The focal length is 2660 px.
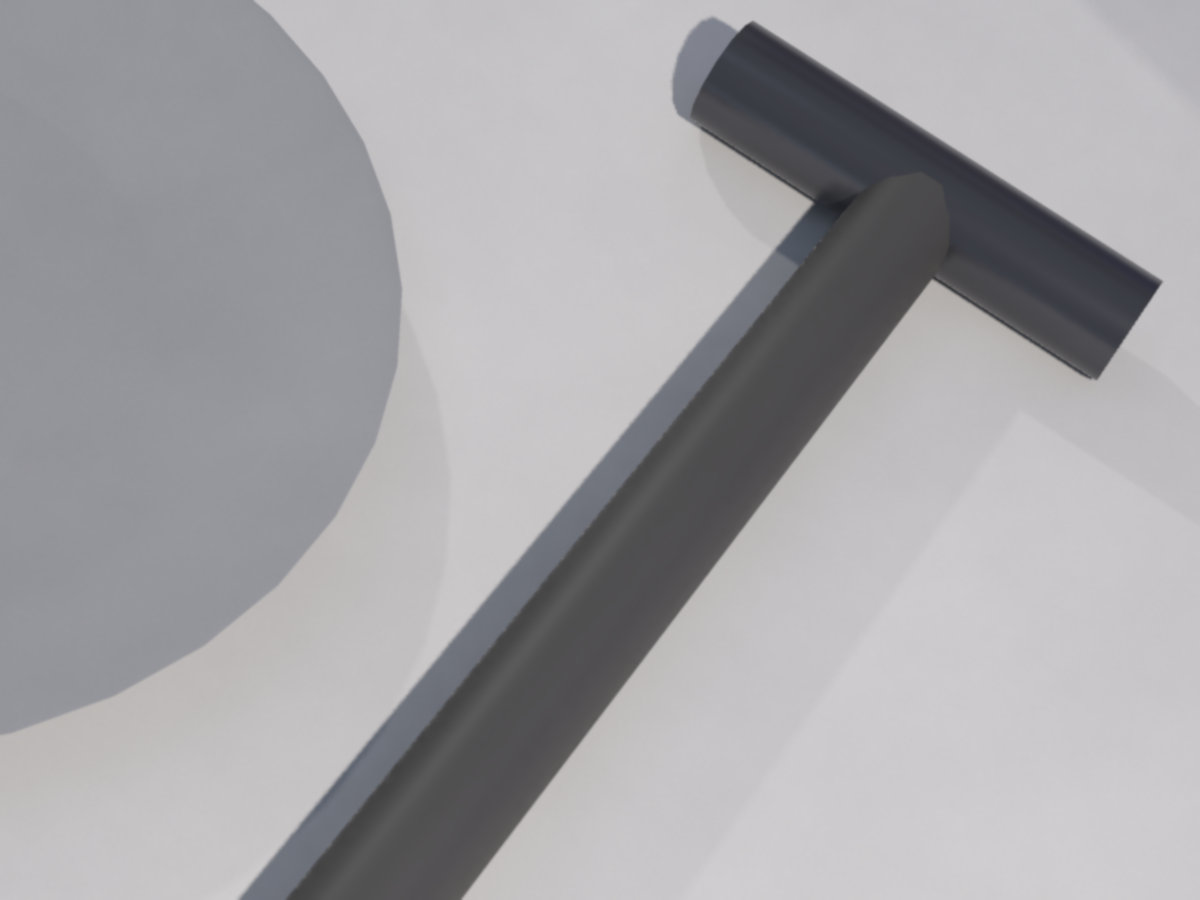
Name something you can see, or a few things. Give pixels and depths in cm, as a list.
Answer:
- hammer [729,445]: 53.6 cm

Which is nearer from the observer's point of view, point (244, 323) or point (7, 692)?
point (7, 692)

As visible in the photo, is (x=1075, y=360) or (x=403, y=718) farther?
(x=1075, y=360)

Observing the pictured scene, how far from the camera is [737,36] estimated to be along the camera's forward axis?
23.61 inches

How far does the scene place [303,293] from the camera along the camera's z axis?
546 millimetres

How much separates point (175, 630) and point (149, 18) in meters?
0.155

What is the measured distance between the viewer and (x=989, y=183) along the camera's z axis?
0.592 m

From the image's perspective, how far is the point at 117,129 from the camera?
568mm

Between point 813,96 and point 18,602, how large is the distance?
21.4 cm

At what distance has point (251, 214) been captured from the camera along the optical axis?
55.8 cm

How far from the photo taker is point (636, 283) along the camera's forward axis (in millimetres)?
587

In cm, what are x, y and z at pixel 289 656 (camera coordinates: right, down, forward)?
(-6.0, 4.0, 51.5)

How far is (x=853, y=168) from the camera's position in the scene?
593 millimetres

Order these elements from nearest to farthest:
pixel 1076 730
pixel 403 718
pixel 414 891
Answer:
pixel 414 891, pixel 403 718, pixel 1076 730

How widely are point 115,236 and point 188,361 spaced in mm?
36

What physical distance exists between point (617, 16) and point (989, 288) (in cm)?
11.4

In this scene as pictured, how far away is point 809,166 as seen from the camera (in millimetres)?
597

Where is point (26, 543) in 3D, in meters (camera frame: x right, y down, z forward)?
(-0.110, 0.018, 0.508)
